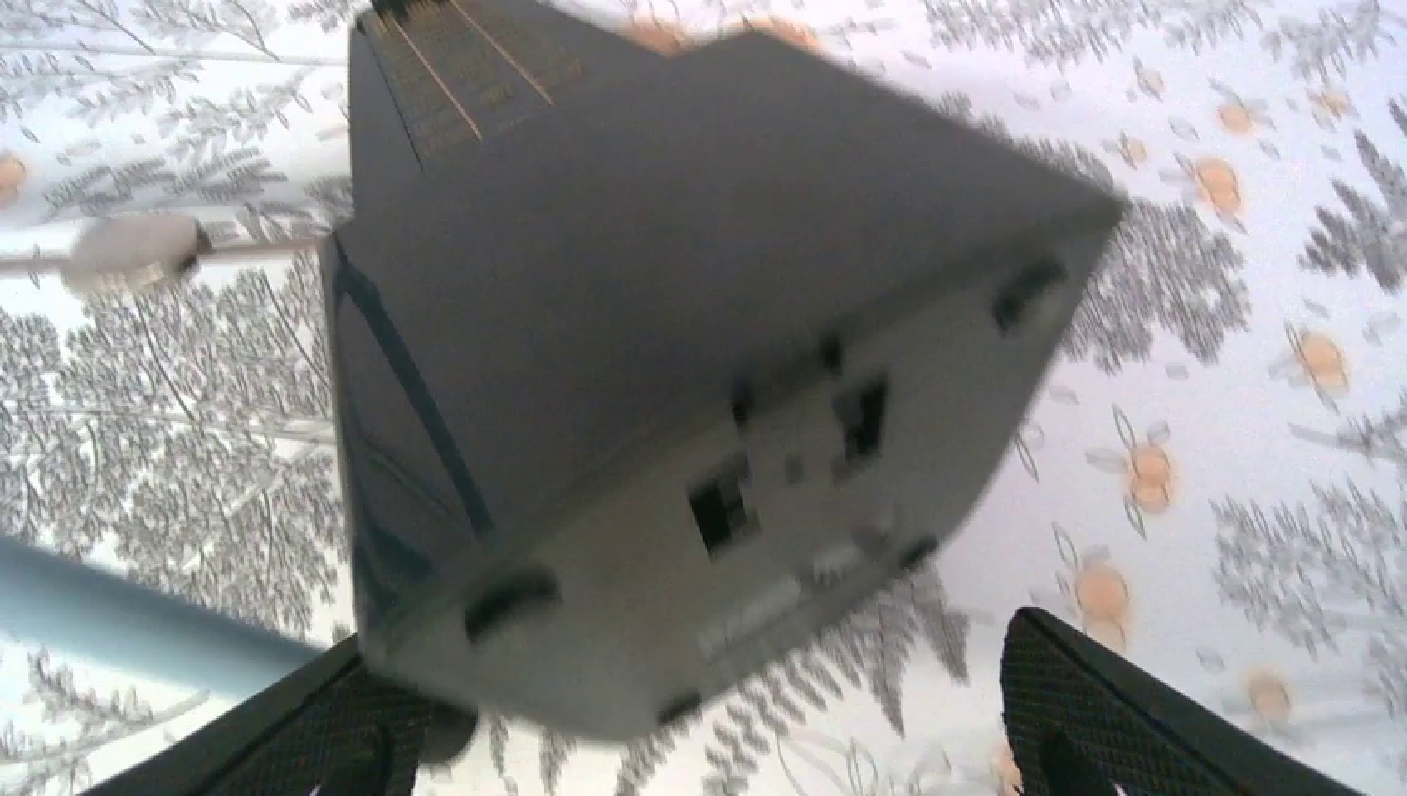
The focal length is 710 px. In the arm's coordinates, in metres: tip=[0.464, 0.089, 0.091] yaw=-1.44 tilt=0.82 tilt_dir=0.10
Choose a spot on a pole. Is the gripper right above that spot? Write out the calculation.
Pole: pixel (75, 609)
Going straight down, the gripper lands at: (714, 669)
Error right in the picture ≈ -0.099 m
Error up in the picture ≈ 0.007 m
Picture right, in the arm's axes = (cos(yaw), sin(yaw)) = (cos(-1.44), sin(-1.44)) = (0.130, -0.991)
Picture up, in the arm's axes = (-sin(yaw), cos(yaw)) = (0.991, 0.130)
Move = error right · picture right + error up · picture up = -0.099 · (0.130, -0.991) + 0.007 · (0.991, 0.130) = (-0.006, 0.099) m
New position = tip + move = (0.464, 0.089) + (-0.006, 0.099) = (0.458, 0.188) m
Length of the move = √((-0.006)² + 0.099²) = 0.099 m
Lined up (within 0.02 m)? 0.099 ≥ 0.02, so no
